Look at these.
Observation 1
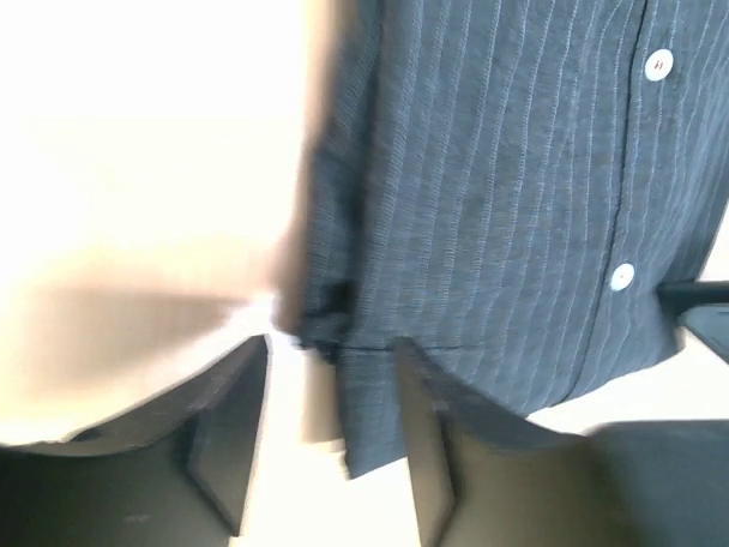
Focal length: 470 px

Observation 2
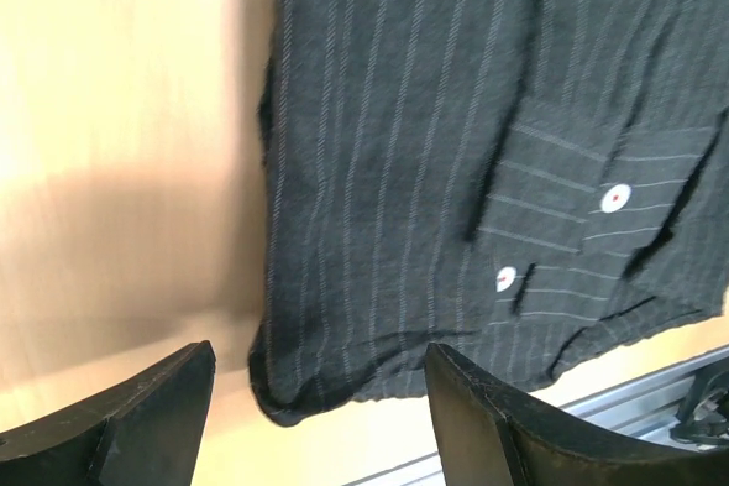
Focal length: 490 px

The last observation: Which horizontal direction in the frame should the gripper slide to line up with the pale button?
right
